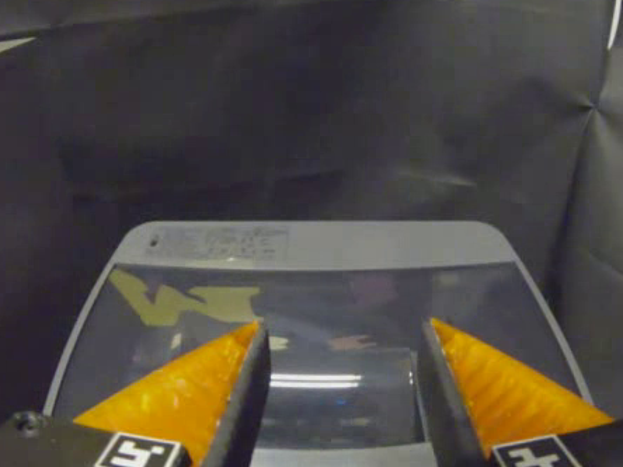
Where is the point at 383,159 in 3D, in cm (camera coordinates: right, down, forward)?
(9.2, -10.8, 56.3)

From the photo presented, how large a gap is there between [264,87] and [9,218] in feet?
1.466

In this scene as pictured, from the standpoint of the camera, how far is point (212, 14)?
0.438m

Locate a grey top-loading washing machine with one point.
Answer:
(315, 248)

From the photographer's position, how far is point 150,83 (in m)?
0.484

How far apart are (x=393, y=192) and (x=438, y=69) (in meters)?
0.193

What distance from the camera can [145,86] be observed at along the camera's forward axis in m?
0.485

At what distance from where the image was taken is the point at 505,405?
97 millimetres

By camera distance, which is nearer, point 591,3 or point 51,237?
point 591,3

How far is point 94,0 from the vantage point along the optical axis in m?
0.410

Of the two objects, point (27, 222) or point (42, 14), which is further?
point (27, 222)

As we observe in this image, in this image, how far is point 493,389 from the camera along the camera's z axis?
106mm

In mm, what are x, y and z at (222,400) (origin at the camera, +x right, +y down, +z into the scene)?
(-23, 50, 108)

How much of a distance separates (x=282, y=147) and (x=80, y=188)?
0.950 ft

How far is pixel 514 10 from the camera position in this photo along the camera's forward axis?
17.14 inches

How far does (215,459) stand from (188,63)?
494 millimetres

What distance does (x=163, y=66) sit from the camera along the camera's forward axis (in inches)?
18.60
